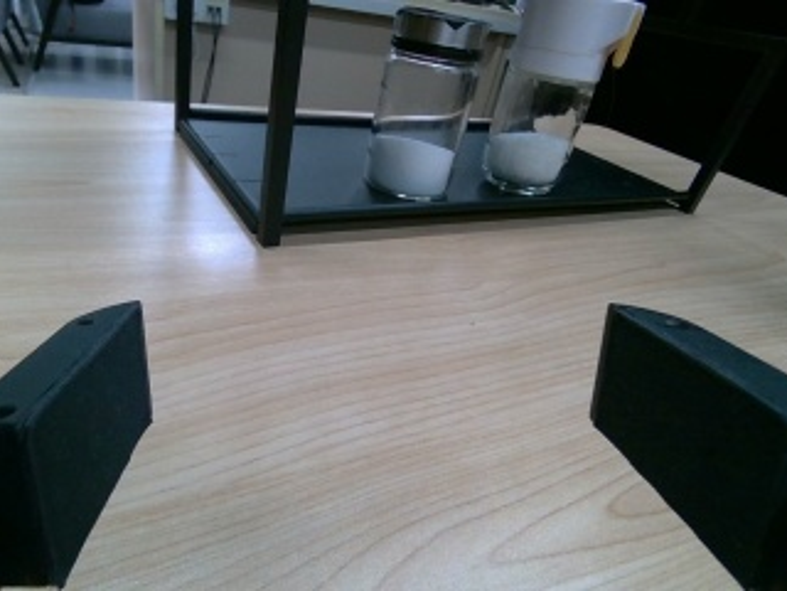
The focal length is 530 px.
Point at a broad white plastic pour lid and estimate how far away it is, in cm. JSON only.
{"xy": [574, 30], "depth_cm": 32.5}
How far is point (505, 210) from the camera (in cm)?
38.0
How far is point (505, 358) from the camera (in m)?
0.231
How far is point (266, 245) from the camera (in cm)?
28.1
